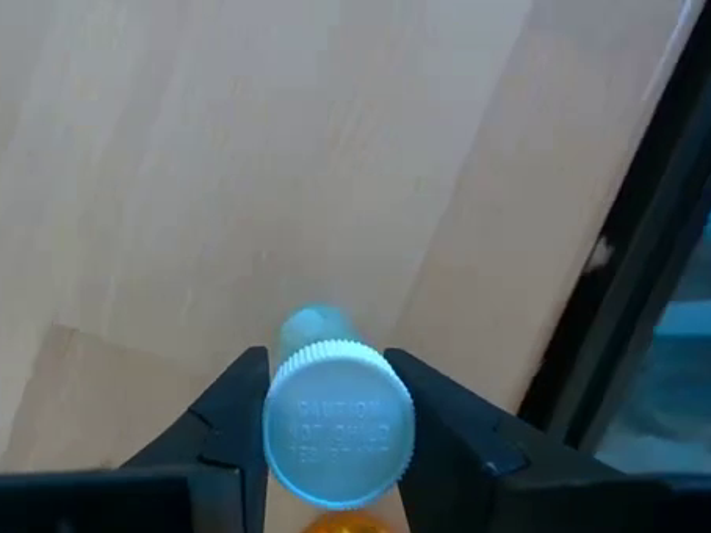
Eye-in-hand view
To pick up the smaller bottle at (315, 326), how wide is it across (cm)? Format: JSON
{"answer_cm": 2.4}
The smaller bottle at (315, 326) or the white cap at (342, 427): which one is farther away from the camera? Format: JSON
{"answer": "smaller bottle"}
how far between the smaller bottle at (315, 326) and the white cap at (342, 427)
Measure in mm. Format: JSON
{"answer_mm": 61}
